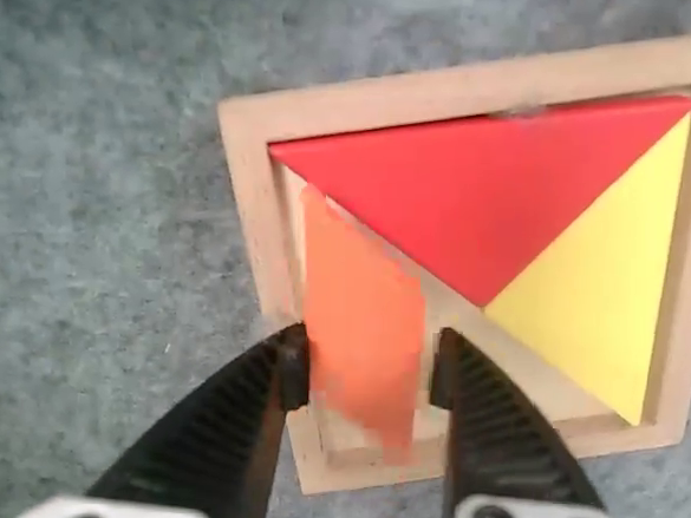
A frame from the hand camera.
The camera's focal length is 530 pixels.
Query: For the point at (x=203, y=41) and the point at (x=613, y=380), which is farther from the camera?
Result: The point at (x=613, y=380).
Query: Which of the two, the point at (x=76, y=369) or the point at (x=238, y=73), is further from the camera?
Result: The point at (x=76, y=369).
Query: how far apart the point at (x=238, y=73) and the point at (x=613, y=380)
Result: Approximately 14.4 cm.
